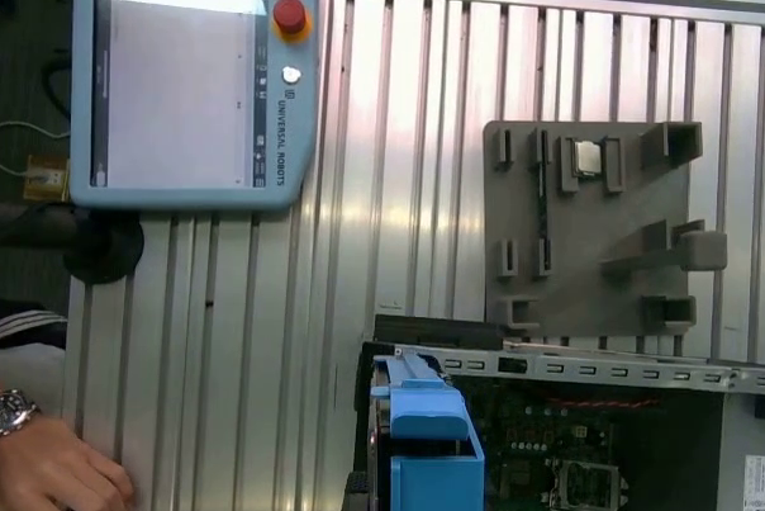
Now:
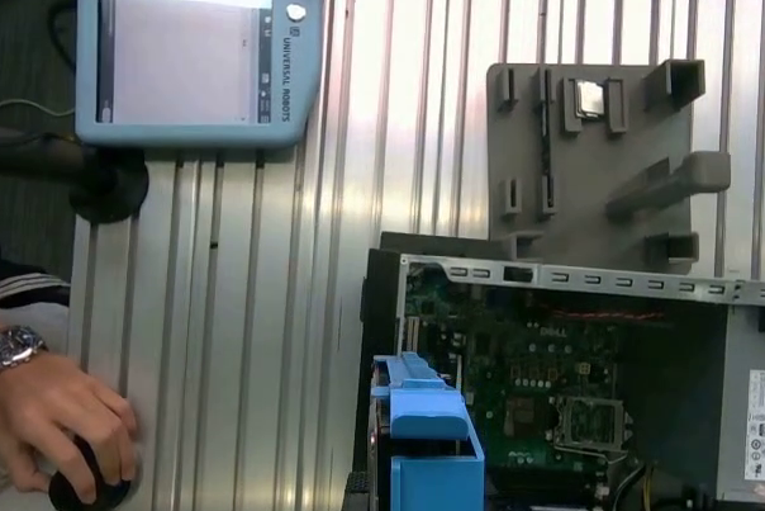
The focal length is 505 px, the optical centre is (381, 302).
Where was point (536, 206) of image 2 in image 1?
[532, 267]
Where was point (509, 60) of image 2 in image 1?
[506, 117]
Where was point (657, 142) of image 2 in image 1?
[655, 200]
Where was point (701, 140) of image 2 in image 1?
[697, 200]
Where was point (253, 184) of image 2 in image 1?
[249, 241]
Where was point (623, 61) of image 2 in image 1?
[621, 118]
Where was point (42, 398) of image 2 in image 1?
[35, 471]
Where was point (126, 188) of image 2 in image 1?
[120, 248]
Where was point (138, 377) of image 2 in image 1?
[133, 438]
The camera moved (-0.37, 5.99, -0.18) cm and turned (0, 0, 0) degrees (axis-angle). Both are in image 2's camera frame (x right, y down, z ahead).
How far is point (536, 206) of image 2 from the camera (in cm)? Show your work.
Same point in image 1: (532, 267)
Lens distortion: small
Without the rotation = (532, 267) rotated by (0, 0, 0) degrees = (532, 267)
Disparity in y = 267 − 206 = 61 px
Pixels from centre = 267 − 302 = -35 px
Depth = (focal length × move down − pixels from centre × move ahead) ÷ disparity = (505 × 5.99 − (-35) × (-0.18)) ÷ 61 = (3024.95 − 6.3) ÷ 61 = 3018.65 ÷ 61 = 49.5 cm
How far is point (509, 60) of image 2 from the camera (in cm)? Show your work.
Same point in image 1: (506, 117)
Lens distortion: small
Without the rotation = (506, 117) rotated by (0, 0, 0) degrees = (506, 117)
Disparity in y = 117 − 60 = 57 px
Pixels from centre = 117 − 302 = -185 px
Depth = (focal length × move down − pixels from centre × move ahead) ÷ disparity = (505 × 5.99 − (-185) × (-0.18)) ÷ 57 = (3024.95 − 33.3) ÷ 57 = 2991.65 ÷ 57 = 52.5 cm
